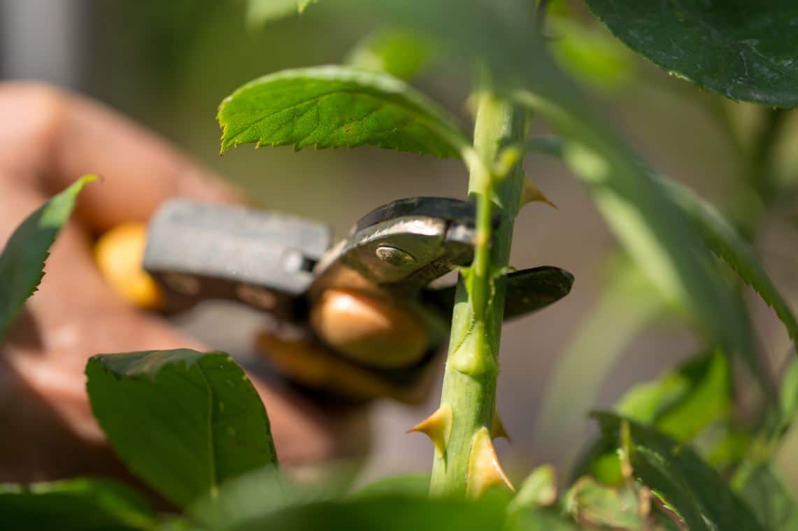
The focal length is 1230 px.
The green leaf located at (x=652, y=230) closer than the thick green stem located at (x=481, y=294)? Yes.
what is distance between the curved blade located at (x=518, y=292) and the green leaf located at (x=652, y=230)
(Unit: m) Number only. 0.066
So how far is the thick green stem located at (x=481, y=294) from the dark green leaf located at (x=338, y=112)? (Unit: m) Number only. 0.054
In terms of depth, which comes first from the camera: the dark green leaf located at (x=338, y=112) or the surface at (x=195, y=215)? dark green leaf located at (x=338, y=112)
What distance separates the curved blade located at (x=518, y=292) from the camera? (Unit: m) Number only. 0.282
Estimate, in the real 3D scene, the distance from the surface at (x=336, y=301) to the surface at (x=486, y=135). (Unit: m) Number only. 0.096
